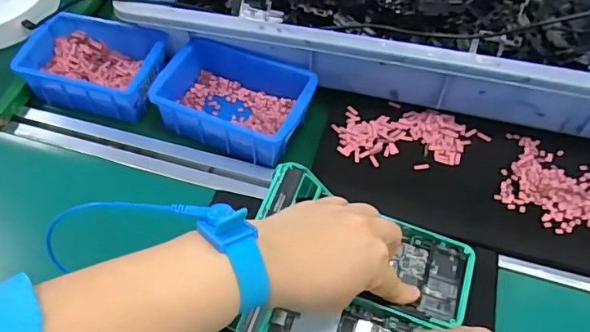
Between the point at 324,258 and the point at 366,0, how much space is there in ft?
1.008

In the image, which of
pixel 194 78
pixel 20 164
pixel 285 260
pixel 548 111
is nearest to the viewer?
pixel 285 260

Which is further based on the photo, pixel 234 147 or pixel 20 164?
pixel 20 164

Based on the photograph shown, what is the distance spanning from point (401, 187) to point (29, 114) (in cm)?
39.7

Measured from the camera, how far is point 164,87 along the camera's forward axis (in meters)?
0.479

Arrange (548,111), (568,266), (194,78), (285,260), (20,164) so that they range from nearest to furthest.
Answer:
(285,260)
(568,266)
(548,111)
(194,78)
(20,164)

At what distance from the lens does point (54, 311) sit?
0.752 ft

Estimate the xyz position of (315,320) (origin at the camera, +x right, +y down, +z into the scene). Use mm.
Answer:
(15, 120, 379)

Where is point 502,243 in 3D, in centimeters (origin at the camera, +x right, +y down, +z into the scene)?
(17.1, 6.5, 42.9)

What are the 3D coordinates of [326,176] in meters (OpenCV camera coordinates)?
(0.028, 0.010, 0.464)

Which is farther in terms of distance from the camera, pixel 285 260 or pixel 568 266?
pixel 568 266

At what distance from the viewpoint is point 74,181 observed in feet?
2.359

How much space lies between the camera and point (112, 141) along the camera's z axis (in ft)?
1.683

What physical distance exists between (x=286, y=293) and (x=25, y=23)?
0.444 m

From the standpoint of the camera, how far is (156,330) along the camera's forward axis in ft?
0.828

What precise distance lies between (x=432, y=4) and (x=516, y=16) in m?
0.080

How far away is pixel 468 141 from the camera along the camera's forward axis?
0.493m

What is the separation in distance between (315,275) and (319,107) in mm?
252

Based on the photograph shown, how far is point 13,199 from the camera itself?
67.2 centimetres

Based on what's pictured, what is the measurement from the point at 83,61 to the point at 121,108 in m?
0.091

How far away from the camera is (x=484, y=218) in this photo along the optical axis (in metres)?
0.439

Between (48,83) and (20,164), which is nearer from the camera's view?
(48,83)

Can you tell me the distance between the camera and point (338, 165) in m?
0.471
